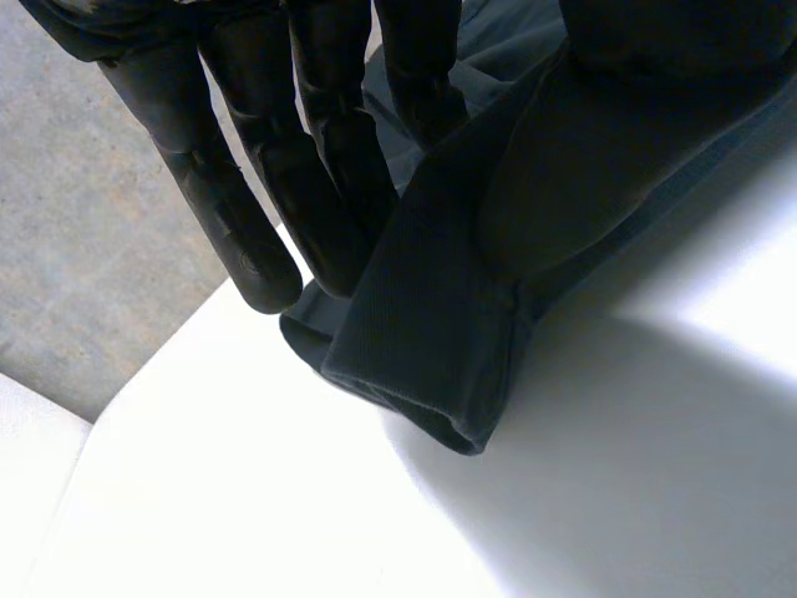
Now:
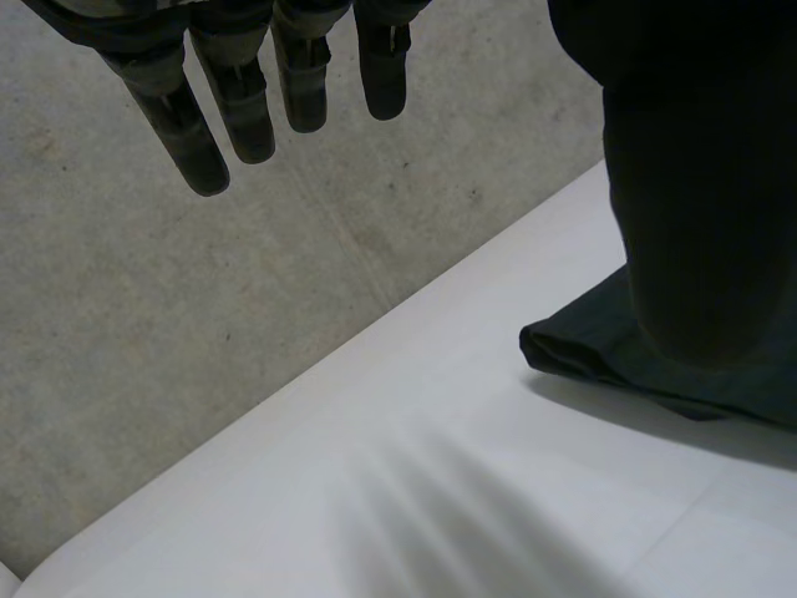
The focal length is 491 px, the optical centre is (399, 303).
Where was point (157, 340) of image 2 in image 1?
[145, 190]
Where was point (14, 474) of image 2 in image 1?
[52, 337]
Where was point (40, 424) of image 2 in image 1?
[59, 288]
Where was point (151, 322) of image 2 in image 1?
[133, 171]
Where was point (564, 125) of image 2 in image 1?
out of view
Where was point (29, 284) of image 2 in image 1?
out of view
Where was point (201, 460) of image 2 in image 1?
[219, 298]
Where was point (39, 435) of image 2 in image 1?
[61, 299]
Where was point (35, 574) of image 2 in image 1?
[102, 416]
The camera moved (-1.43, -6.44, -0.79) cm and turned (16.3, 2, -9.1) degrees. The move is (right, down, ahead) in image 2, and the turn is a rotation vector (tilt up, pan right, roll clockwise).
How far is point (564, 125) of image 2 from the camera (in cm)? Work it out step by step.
Same point in image 1: out of view, so can't triangulate
Depth ~ 80.7 cm
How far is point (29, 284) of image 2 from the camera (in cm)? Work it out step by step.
Same point in image 1: out of view, so can't triangulate
Depth ~ 56.9 cm
